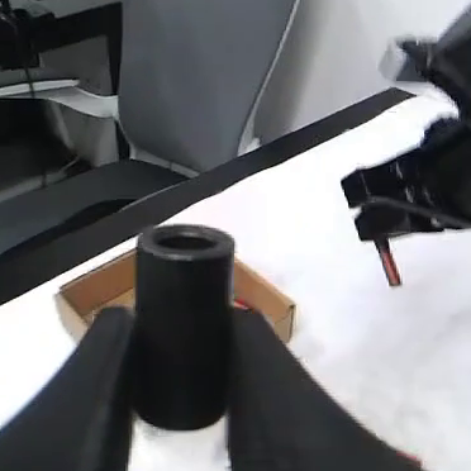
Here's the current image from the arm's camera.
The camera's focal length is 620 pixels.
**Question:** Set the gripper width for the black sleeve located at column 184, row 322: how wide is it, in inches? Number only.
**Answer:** 0.7

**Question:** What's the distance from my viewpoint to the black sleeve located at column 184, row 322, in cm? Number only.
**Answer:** 10.6

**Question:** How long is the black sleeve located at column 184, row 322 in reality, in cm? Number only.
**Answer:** 3.7

